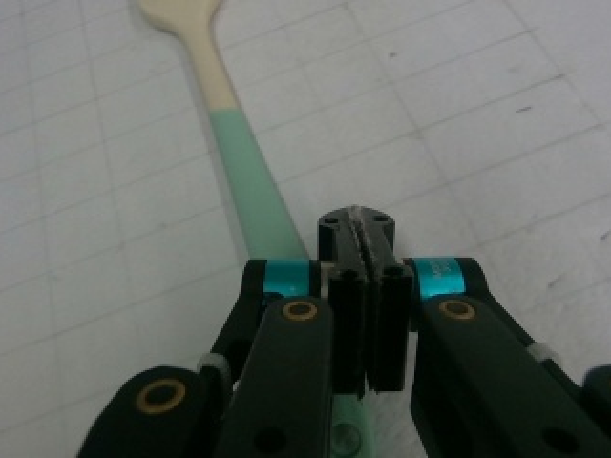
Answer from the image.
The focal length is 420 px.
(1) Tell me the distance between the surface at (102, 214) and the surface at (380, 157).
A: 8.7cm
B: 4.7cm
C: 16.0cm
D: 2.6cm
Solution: A
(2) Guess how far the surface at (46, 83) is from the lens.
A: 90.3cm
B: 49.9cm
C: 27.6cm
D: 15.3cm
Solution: D
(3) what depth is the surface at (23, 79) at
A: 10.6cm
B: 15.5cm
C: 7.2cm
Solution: B
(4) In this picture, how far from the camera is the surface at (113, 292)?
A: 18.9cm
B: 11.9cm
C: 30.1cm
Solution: B
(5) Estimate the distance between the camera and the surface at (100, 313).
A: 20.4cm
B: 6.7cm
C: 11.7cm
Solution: C
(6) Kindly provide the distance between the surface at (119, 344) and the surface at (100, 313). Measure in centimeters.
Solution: 1.1cm
